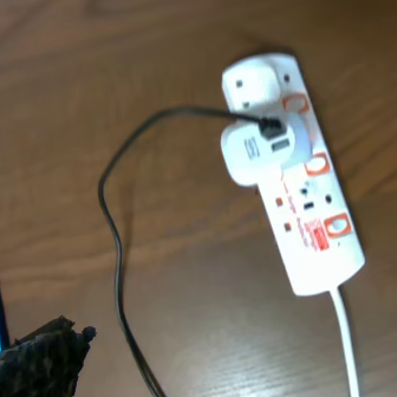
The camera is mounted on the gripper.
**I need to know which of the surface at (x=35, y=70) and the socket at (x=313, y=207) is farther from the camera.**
surface at (x=35, y=70)

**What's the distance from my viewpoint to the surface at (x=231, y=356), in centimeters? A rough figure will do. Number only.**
35

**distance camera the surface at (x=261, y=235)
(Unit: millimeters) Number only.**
345

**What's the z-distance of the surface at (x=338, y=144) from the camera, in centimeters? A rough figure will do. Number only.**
33

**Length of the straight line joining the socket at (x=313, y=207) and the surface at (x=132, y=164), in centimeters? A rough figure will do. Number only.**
18

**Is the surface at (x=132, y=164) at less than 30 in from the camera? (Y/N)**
Y.

